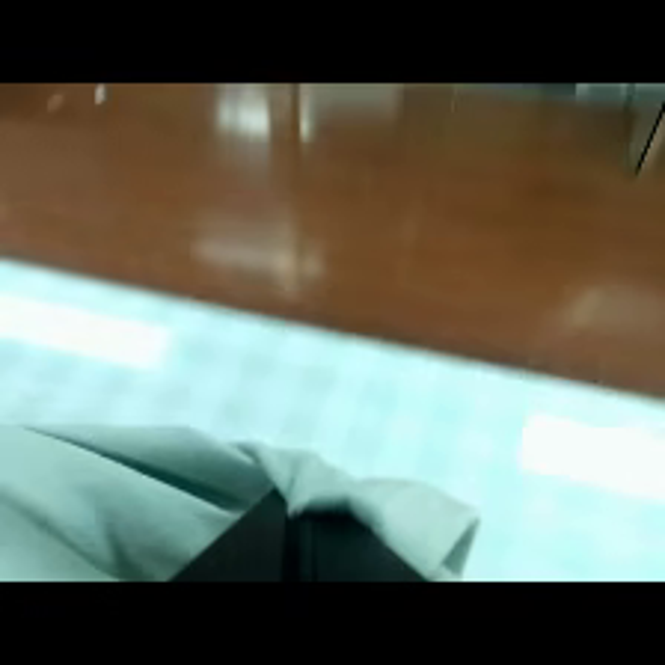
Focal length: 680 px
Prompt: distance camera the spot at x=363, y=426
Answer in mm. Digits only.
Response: 774

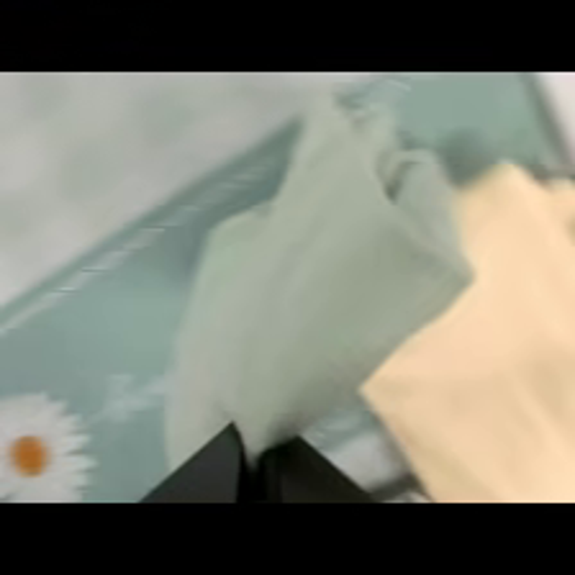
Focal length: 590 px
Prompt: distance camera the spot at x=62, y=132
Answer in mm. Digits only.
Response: 499

